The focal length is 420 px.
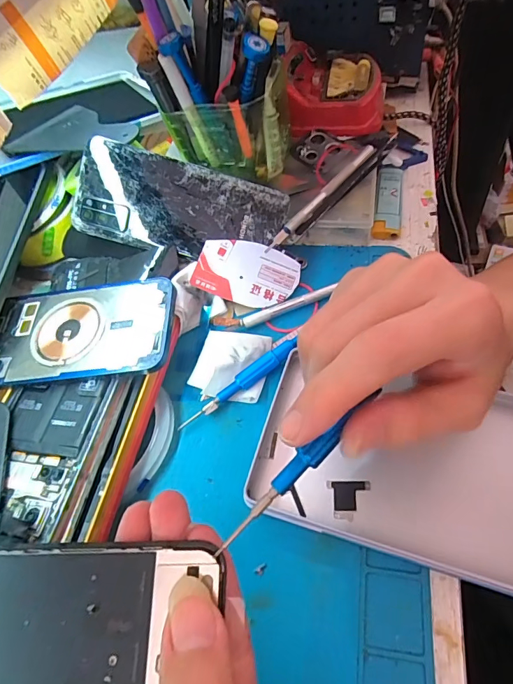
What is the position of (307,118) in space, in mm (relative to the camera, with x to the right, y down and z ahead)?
(46, -202, 352)

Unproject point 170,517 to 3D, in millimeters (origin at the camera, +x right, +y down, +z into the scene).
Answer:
(-32, 66, 174)

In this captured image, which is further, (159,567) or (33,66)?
(33,66)

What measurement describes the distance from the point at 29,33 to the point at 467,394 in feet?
0.99

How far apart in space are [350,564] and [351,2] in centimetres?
44.4

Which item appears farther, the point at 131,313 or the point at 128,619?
the point at 131,313

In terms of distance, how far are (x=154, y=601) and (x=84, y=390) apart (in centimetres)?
15.4

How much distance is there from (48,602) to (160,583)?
0.130 ft

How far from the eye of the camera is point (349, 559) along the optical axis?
23.0 centimetres

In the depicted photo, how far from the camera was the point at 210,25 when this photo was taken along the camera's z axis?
0.23m

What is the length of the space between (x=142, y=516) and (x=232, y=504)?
8.6cm

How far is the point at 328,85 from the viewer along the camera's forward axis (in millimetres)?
355

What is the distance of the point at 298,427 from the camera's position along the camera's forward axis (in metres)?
0.15

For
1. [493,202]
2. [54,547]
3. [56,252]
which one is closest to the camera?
[54,547]

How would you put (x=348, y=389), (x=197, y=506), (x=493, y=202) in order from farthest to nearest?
(x=493, y=202) > (x=197, y=506) > (x=348, y=389)

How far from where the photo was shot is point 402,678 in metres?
0.20

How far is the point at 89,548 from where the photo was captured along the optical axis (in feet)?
0.56

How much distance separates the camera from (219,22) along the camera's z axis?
231mm

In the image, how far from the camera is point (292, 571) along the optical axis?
0.767ft

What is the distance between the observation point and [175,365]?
0.31 m

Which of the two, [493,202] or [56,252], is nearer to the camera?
[56,252]

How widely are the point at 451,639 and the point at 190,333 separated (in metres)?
0.23

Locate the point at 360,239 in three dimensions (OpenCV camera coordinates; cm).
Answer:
(8.6, -8.5, 32.9)
